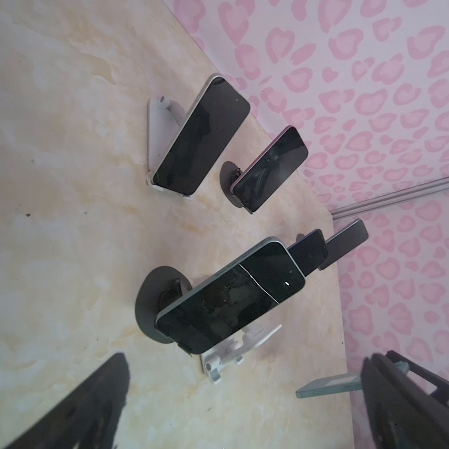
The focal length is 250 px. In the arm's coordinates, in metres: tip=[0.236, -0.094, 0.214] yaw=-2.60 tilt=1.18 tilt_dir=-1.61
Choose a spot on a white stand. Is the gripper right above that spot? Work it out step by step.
White stand: pixel (253, 339)
Going straight down, the gripper lands at: (39, 358)
Gap right in the picture ≈ 0.186 m
Gap up in the picture ≈ 0.014 m
Picture right, in the arm's axes = (cos(yaw), sin(yaw)) = (cos(-2.60), sin(-2.60)) = (-0.857, -0.516)
Picture up, in the arm's axes = (-sin(yaw), cos(yaw)) = (0.516, -0.857)
Move = gap right × picture right + gap up × picture up = 0.186 × (-0.857, -0.516) + 0.014 × (0.516, -0.857) = (-0.152, -0.108) m
Goal = tip + move = (0.236, -0.094) + (-0.152, -0.108) = (0.084, -0.202) m
Distance to move = √((-0.152)² + (-0.108)²) = 0.186 m
Lined up (within 0.02 m)? 0.186 ≥ 0.02, so no
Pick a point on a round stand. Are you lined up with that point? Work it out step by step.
Round stand: pixel (166, 284)
Going straight down, the gripper lands at: (39, 358)
Gap right in the picture ≈ 0.112 m
Gap up in the picture ≈ 0.074 m
Picture right, in the arm's axes = (cos(yaw), sin(yaw)) = (cos(-2.60), sin(-2.60)) = (-0.857, -0.516)
Picture up, in the arm's axes = (-sin(yaw), cos(yaw)) = (0.516, -0.857)
Move = gap right × picture right + gap up × picture up = 0.112 × (-0.857, -0.516) + 0.074 × (0.516, -0.857) = (-0.058, -0.121) m
Goal = tip + move = (0.236, -0.094) + (-0.058, -0.121) = (0.178, -0.215) m
Distance to move = √((-0.058)² + (-0.121)²) = 0.134 m
Lined up (within 0.02 m)? 0.134 ≥ 0.02, so no
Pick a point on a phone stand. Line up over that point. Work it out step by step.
Phone stand: pixel (166, 113)
Going straight down, the gripper lands at: (39, 358)
Gap right in the picture ≈ 0.069 m
Gap up in the picture ≈ 0.301 m
Picture right, in the arm's axes = (cos(yaw), sin(yaw)) = (cos(-2.60), sin(-2.60)) = (-0.857, -0.516)
Picture up, in the arm's axes = (-sin(yaw), cos(yaw)) = (0.516, -0.857)
Move = gap right × picture right + gap up × picture up = 0.069 × (-0.857, -0.516) + 0.301 × (0.516, -0.857) = (0.096, -0.294) m
Goal = tip + move = (0.236, -0.094) + (0.096, -0.294) = (0.332, -0.388) m
Distance to move = √(0.096² + (-0.294)²) = 0.309 m
Lined up before the move (within 0.02 m)? 0.309 ≥ 0.02, so no
